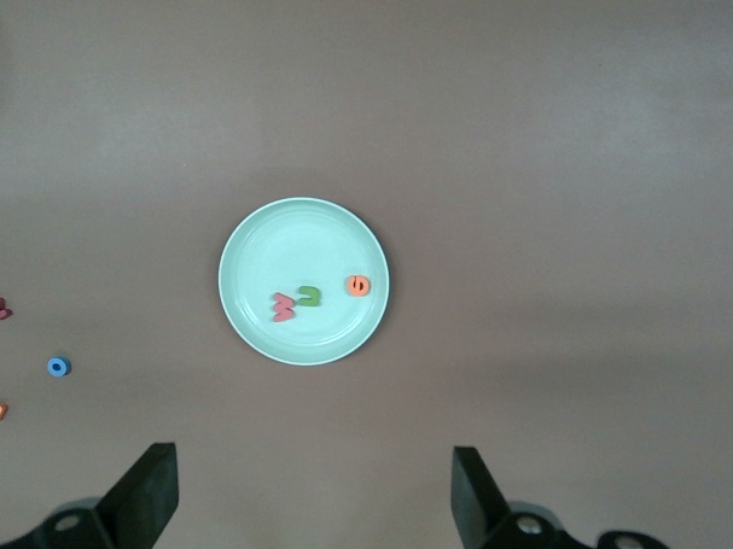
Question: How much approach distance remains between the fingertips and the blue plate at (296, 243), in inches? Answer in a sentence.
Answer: The approach depth from the fingertips to the blue plate at (296, 243) is about 15.7 in.

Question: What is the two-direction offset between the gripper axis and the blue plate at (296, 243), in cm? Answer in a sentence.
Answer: Move the gripper 4.8 cm to the left and 6.5 cm up.

